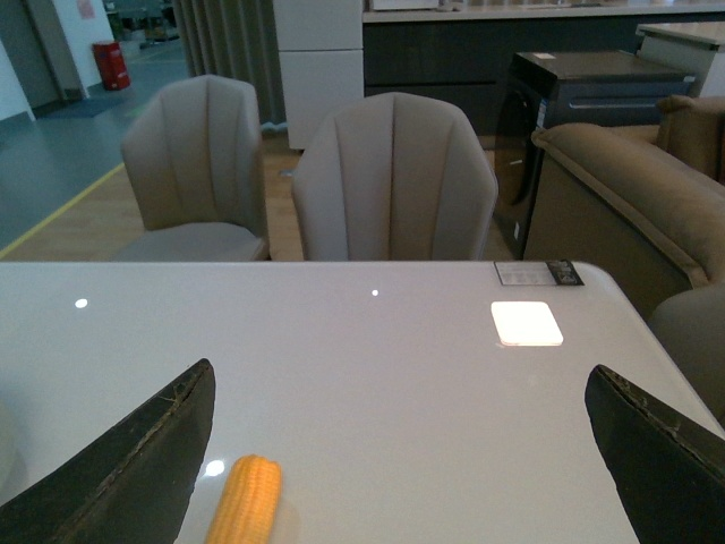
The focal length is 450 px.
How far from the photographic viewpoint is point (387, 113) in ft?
3.330

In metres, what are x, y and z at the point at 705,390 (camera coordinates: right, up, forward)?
(0.436, -0.144, 0.569)

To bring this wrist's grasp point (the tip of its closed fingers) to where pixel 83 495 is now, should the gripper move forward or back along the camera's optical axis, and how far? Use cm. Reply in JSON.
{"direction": "back", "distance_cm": 3.8}

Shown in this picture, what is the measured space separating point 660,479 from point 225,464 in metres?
0.470

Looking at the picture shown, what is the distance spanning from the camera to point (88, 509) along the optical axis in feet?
0.200

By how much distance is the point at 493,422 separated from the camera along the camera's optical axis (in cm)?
53.0

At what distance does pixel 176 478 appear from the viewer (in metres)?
0.082

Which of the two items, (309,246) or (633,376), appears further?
(309,246)

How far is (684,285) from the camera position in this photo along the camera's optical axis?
3.306 ft

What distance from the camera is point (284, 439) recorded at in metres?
0.505

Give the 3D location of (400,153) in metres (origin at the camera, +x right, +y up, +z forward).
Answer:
(0.085, 0.282, 1.028)

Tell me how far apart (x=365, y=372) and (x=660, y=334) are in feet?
1.448

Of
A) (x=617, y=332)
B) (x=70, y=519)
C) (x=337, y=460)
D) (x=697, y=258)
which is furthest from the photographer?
(x=697, y=258)

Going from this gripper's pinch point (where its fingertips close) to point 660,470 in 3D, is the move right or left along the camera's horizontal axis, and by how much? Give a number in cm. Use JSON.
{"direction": "right", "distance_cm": 4.4}

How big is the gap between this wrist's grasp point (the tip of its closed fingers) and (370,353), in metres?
0.545

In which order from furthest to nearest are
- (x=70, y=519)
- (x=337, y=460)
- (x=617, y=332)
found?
(x=617, y=332) > (x=337, y=460) > (x=70, y=519)

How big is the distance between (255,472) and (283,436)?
4.22 inches

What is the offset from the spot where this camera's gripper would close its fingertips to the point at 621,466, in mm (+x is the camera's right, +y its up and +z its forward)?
(43, -15, -12)

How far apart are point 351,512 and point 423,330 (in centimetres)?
30.6

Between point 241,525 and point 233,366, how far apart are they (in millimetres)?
279

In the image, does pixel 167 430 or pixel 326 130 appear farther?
pixel 326 130

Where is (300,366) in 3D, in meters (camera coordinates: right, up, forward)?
(-0.085, -0.122, 0.616)

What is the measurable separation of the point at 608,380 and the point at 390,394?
494 mm

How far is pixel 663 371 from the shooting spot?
0.598m

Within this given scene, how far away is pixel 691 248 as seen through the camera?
3.223 feet

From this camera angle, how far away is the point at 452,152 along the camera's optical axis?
39.26 inches
